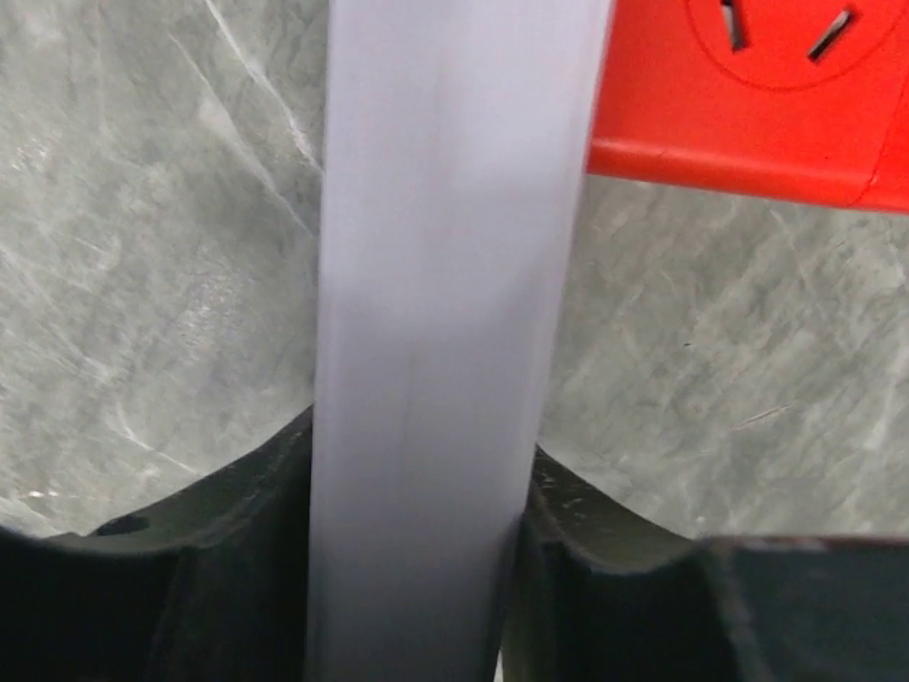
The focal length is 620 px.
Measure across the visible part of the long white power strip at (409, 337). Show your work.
Physical size ~ 2.9 cm
Endpoints: (318, 334), (552, 344)
Size in pixels = sqrt((552 - 318)**2 + (344 - 334)**2) = 234 px
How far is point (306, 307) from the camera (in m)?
0.153
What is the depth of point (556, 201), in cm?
7.1
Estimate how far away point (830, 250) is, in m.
0.163
